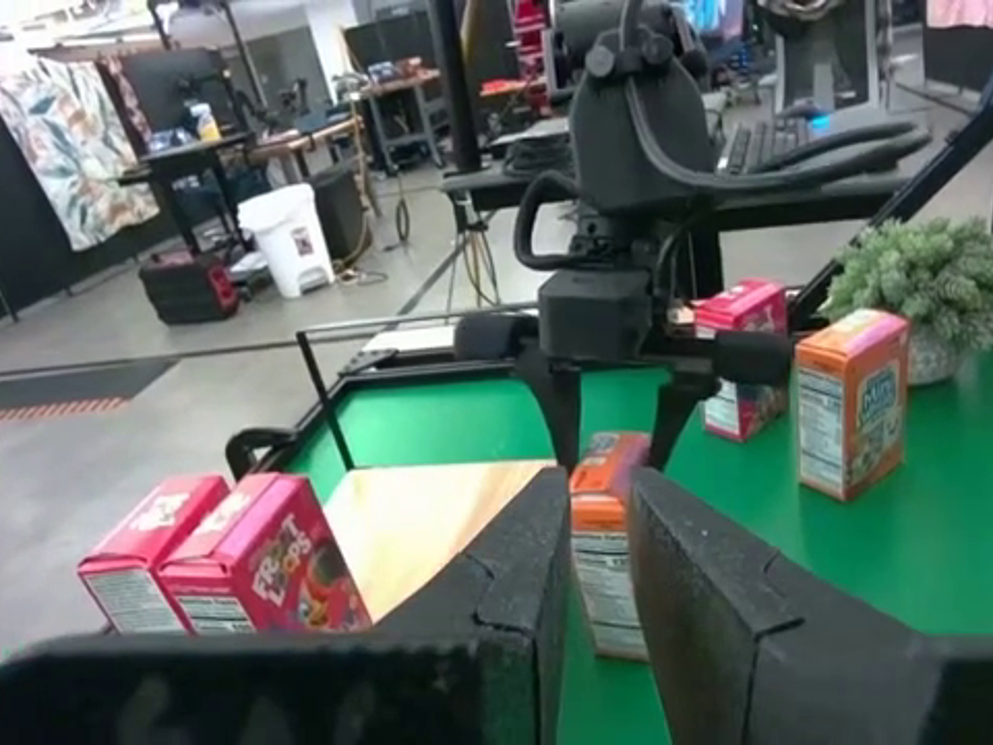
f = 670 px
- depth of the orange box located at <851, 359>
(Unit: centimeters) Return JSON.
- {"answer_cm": 44.4}
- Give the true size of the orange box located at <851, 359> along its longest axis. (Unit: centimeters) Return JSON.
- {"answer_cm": 13.5}
